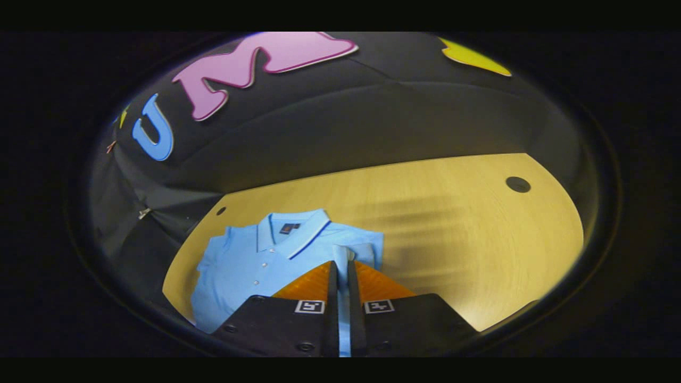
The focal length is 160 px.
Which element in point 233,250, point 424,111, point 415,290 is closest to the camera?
point 415,290

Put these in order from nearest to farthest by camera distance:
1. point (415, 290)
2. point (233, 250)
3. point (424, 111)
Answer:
point (415, 290) < point (424, 111) < point (233, 250)

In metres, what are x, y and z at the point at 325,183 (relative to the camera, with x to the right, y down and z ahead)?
(-0.038, -0.058, 0.391)

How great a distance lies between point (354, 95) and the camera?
0.212 metres

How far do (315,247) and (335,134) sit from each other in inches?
9.77

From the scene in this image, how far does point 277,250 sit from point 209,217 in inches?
20.79

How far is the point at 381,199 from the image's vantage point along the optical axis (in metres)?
0.289

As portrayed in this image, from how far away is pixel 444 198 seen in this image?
236 mm

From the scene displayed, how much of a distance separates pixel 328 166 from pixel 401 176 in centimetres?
18.1

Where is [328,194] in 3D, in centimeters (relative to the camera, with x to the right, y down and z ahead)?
(-2.7, -2.4, 35.2)

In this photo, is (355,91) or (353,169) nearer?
(355,91)

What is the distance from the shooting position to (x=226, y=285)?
231 mm

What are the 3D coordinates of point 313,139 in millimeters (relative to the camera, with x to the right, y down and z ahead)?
(-58, -157, 315)

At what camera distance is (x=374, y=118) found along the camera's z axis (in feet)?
0.851

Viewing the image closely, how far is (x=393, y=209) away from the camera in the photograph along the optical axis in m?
0.261

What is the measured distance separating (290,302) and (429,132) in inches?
14.78

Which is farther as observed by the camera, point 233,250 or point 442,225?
point 233,250

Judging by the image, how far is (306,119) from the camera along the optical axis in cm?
26.4

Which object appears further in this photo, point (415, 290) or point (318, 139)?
point (318, 139)

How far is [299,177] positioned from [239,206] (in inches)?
10.05

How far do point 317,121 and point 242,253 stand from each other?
1.169 feet

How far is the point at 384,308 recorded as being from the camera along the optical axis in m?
0.061

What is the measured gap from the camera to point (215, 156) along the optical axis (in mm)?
328
